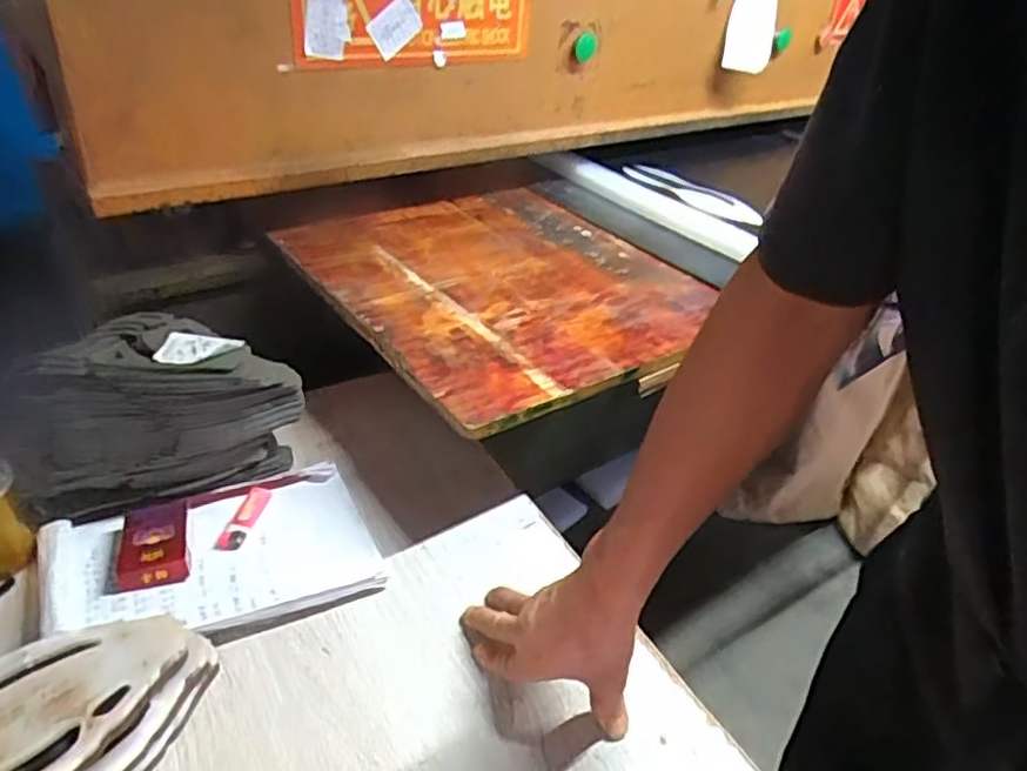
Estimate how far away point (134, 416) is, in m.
0.657
